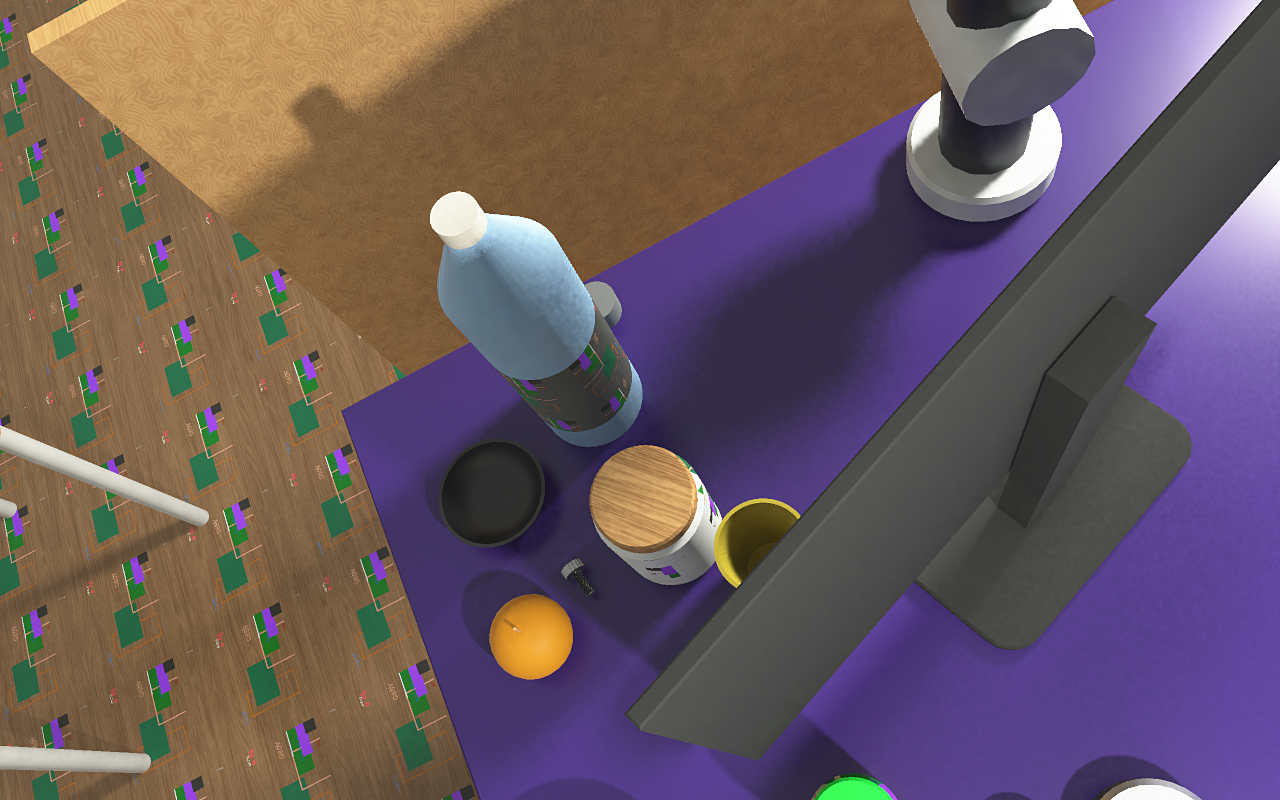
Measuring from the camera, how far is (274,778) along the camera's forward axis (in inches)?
59.27

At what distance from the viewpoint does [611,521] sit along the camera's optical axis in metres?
0.720

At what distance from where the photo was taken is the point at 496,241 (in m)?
0.628

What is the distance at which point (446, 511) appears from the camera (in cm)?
86.0

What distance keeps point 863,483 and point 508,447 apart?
535 millimetres

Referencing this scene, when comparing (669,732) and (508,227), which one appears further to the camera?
(508,227)

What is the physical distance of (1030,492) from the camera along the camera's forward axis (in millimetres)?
691

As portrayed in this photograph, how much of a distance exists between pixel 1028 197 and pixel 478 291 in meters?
0.474

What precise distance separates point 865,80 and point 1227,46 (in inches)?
31.99

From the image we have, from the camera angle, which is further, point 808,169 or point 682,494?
point 808,169

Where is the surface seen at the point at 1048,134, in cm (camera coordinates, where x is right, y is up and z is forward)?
(33.4, 21.7, 84.3)

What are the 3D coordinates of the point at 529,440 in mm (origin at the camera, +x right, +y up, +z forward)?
(-95, -35, 890)

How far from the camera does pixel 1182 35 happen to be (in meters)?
0.886

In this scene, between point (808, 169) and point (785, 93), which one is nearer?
point (808, 169)

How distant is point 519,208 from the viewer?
110.3 centimetres

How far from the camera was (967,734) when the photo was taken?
73.3 cm

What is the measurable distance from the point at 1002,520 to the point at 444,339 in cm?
72.1
